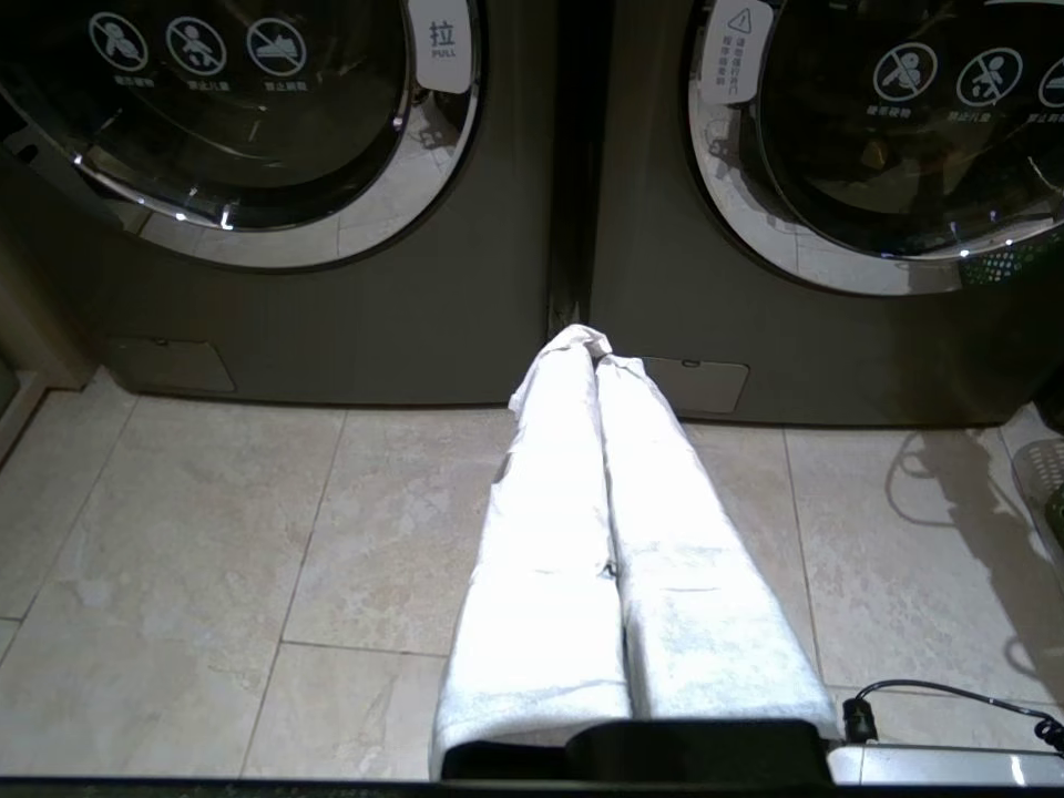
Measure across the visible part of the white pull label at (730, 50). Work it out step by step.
Actual span ≈ 5.5 cm
Opposite edges: (704, 45), (762, 58)
Span in the image = √((762 − 704)² + (58 − 45)²) = 59 px
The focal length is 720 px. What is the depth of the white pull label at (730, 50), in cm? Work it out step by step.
Distance from the camera = focal length × actual span ÷ span in the image = 720 × 5.5 ÷ 59 = 67.1 cm
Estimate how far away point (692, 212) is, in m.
0.802
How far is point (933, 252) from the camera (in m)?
0.816
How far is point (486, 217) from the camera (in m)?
0.839
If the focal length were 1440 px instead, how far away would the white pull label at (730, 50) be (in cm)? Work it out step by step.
Distance from the camera = focal length × actual span ÷ span in the image = 1440 × 5.5 ÷ 59 = 134.2 cm
